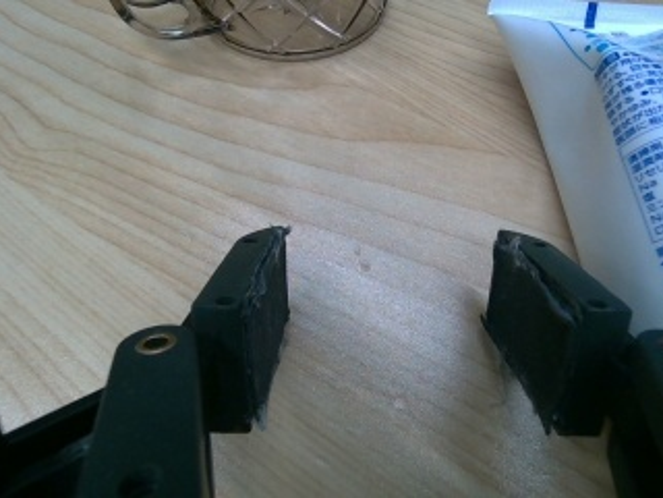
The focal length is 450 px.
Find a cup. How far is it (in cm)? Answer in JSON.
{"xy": [284, 30], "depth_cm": 14.7}
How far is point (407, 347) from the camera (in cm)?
10.5
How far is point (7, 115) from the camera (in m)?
0.141
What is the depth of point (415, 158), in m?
0.133
